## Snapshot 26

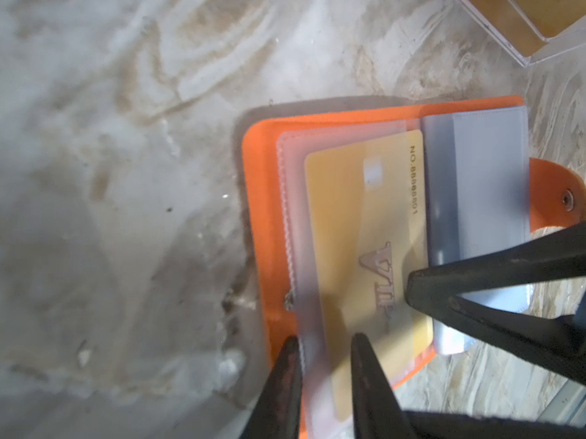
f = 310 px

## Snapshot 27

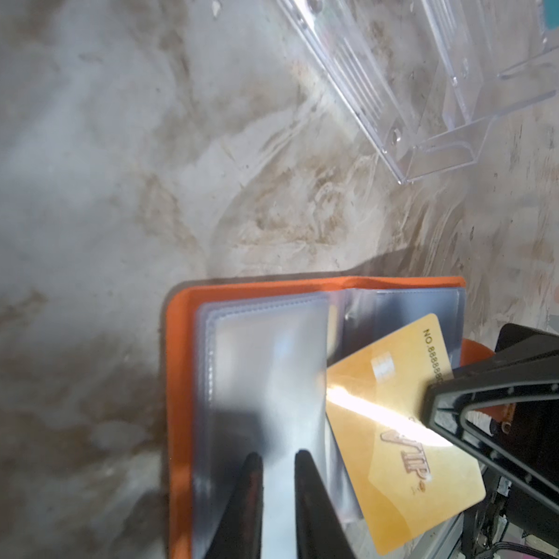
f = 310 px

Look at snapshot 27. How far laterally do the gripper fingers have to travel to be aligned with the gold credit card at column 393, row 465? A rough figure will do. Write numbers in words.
Right five centimetres
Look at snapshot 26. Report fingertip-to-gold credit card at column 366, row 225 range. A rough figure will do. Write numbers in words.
Four centimetres
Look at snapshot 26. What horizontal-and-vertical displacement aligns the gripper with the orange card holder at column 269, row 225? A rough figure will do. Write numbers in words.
Left two centimetres, up four centimetres
